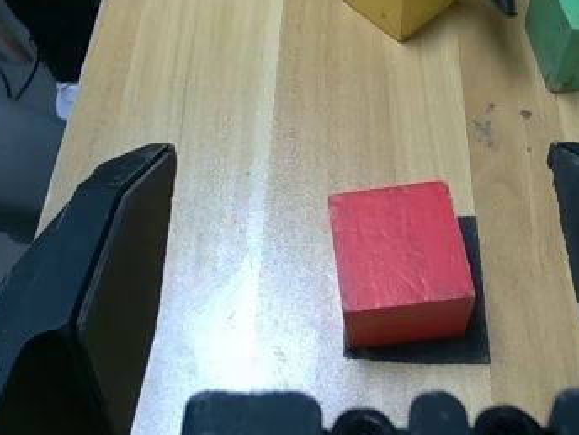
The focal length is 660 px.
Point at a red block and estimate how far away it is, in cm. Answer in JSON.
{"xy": [401, 260], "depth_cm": 19.5}
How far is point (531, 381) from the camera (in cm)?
20.8
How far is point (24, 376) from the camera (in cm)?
7.3
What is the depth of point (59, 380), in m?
0.08
